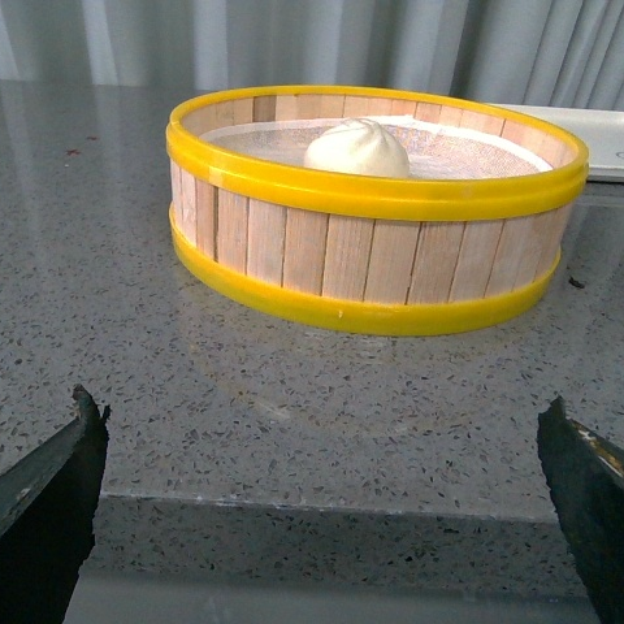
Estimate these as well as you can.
Direction in the image for moving the steamer basket at 375,255 to the bun? Answer up or down. Answer in JSON.

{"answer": "up"}

Quick check: is the steamer basket at 375,255 to the right of the end effector? Answer in JSON.

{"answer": true}

which way from the gripper is the bun in the image, left or right? Answer in JSON.

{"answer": "right"}

